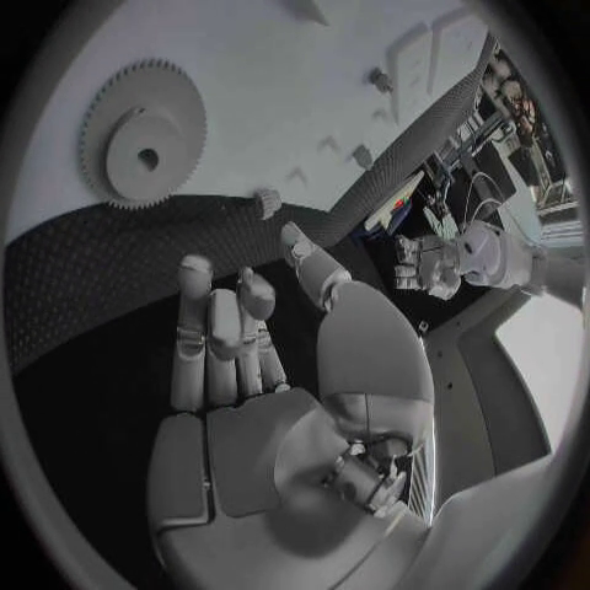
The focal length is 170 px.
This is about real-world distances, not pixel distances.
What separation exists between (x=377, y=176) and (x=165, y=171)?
38.0 cm

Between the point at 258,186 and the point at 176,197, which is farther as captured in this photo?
the point at 258,186

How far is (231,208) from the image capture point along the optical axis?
0.458ft

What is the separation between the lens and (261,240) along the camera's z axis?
0.229 metres

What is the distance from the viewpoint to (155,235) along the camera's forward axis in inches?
3.88

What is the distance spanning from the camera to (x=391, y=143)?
192 mm

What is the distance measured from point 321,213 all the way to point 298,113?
202 millimetres

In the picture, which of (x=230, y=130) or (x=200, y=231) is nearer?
(x=230, y=130)

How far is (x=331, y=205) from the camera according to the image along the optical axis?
28.2 centimetres

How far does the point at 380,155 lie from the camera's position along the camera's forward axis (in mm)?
217

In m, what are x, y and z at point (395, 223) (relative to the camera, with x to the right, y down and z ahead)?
(1.046, -0.568, 1.389)

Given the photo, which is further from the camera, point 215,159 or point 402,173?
point 402,173

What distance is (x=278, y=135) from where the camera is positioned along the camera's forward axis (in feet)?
0.325

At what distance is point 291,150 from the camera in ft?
0.390

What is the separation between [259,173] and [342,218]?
32.0 cm

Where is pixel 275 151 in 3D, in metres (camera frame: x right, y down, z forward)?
(-0.011, -0.090, 0.111)

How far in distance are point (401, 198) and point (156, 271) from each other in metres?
1.624
